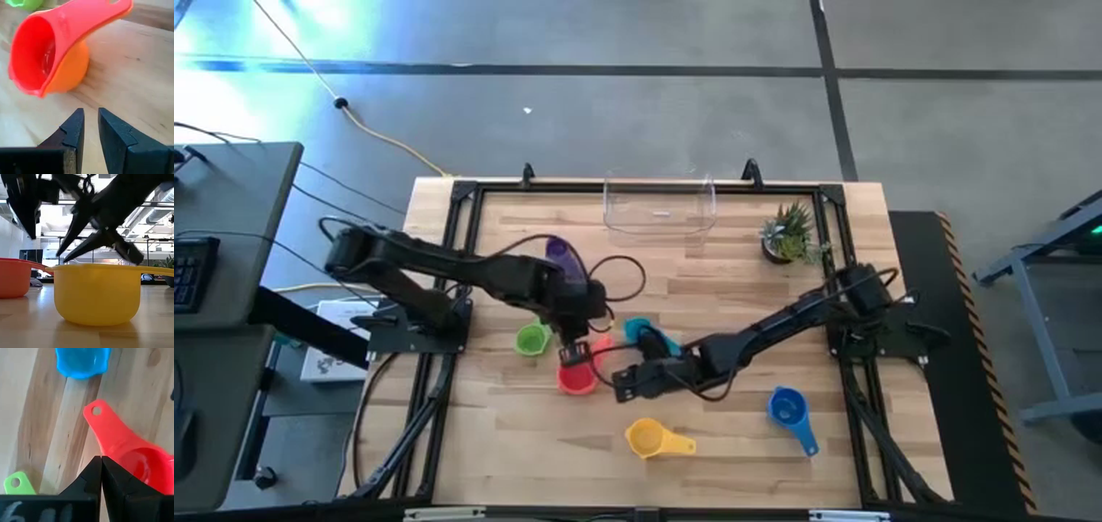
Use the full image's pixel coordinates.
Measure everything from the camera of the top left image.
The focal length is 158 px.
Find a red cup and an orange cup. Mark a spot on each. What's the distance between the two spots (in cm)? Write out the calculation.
Red cup: pixel (40, 53), depth ≈ 19.6 cm
Orange cup: pixel (74, 72), depth ≈ 15.9 cm
Offset in the image plane ≈ 5.1 cm
Depth offset = 19.6 - 15.9 = 3.7 cm
Total distance = √(offset in the image plane² + depth offset²) = √(5.1² + 3.7²) = 6.3 cm
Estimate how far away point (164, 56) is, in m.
0.13
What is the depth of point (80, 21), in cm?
12.4
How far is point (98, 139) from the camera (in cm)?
17.2
